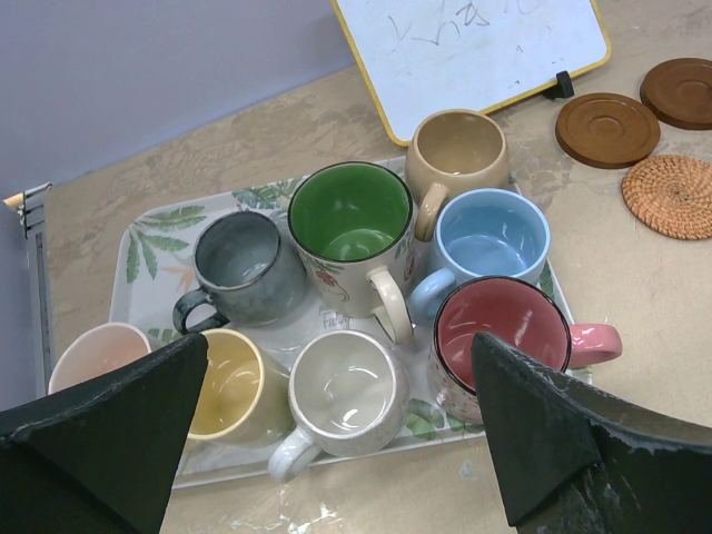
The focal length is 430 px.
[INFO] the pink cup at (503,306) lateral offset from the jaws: 11.3 centimetres right.
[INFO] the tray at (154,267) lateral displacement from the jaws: 22.4 centimetres left.
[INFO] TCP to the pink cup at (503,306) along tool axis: 11.2 centimetres.
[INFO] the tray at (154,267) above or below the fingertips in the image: Above.
